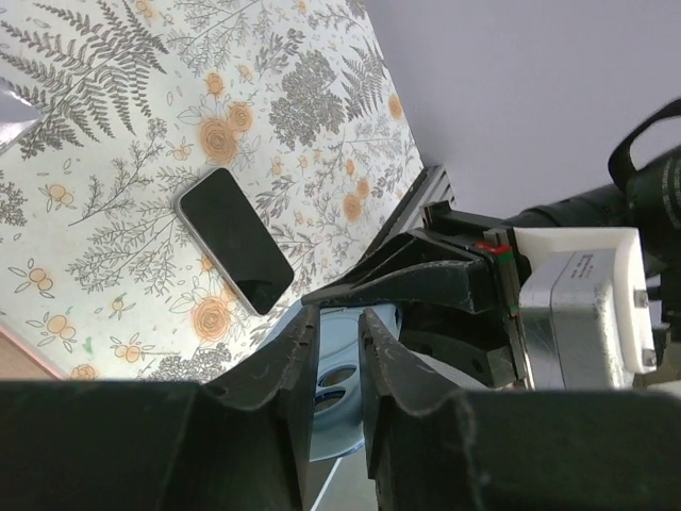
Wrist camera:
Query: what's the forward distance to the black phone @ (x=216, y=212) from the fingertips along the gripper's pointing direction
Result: 8.0 in
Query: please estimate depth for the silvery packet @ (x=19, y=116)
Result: 9.5 in
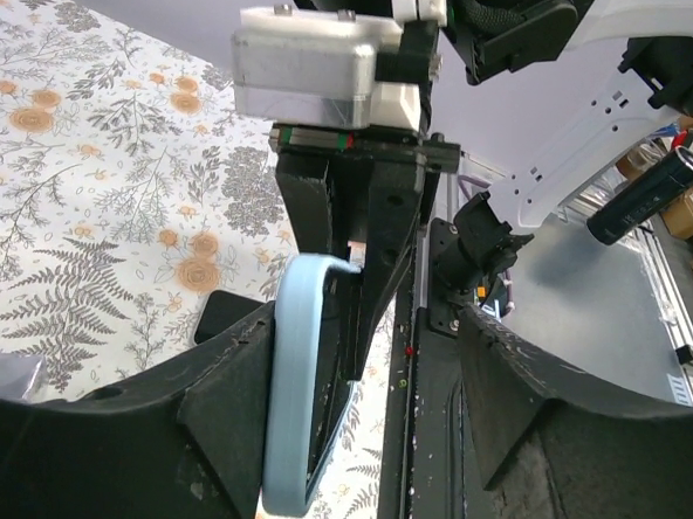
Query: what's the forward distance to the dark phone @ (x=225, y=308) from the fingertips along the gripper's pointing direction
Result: 7.2 in
